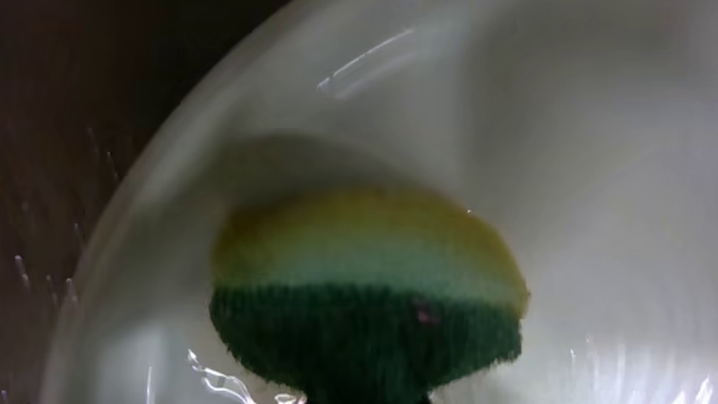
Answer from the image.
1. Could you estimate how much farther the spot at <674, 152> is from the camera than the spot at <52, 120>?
2.3 cm
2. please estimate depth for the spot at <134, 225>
8.4 cm
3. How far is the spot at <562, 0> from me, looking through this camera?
8.9 cm
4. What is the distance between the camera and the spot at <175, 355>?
9.0 cm
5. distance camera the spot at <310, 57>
8.2 cm
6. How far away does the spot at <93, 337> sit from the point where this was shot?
8.8 cm
